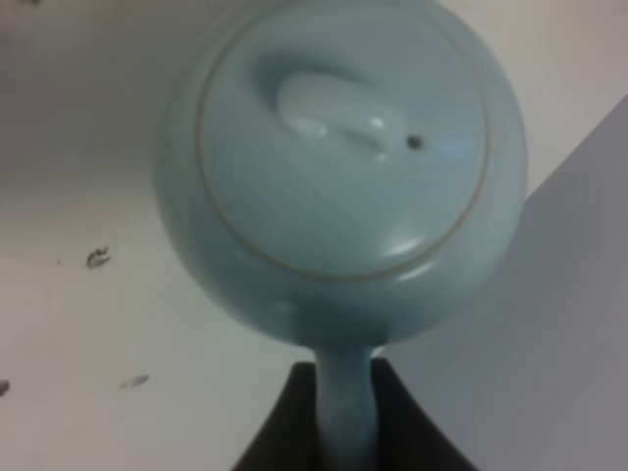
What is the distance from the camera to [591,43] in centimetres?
31.4

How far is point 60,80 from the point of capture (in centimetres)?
17.0

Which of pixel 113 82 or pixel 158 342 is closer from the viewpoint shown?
pixel 113 82

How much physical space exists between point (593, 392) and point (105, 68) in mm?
444

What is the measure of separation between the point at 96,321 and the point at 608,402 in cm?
39.8

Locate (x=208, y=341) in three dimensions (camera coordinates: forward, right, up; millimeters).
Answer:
(335, -60, -59)

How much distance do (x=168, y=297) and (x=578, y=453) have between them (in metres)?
0.366

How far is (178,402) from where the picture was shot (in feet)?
1.222

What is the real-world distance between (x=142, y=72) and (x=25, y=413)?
0.626ft

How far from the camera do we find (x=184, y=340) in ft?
1.051

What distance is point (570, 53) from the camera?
12.20 inches

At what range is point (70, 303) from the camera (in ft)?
0.811

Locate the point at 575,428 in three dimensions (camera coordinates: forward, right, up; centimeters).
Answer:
(47.5, 20.4, -15.1)

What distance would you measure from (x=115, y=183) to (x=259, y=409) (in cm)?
28.5

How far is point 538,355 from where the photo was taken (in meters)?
0.478

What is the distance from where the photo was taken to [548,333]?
47.7 centimetres

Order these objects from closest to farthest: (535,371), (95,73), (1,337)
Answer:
(95,73), (1,337), (535,371)

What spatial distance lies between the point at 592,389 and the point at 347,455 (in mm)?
442

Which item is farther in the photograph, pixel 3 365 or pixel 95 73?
pixel 3 365

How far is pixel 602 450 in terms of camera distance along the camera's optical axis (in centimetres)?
47.3

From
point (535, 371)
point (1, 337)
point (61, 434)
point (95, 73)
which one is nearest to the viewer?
point (95, 73)

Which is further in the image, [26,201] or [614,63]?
[614,63]

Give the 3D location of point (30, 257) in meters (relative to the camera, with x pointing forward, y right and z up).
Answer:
(0.217, -0.103, -0.007)
